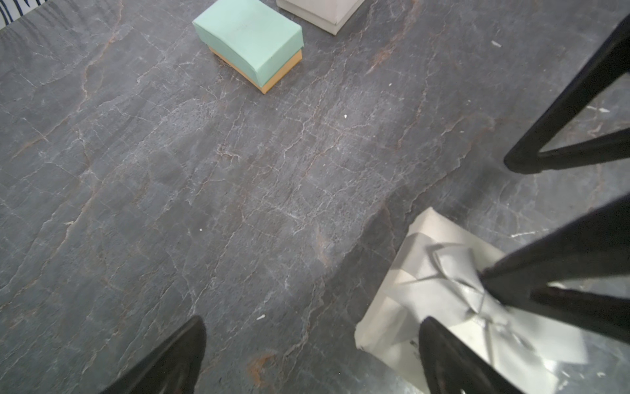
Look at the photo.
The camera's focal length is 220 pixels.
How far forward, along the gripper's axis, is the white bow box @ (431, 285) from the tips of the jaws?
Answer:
About 1.1 centimeters along the axis.
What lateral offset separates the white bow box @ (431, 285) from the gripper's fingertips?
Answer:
Roughly 5.4 centimeters to the right for the white bow box @ (431, 285).
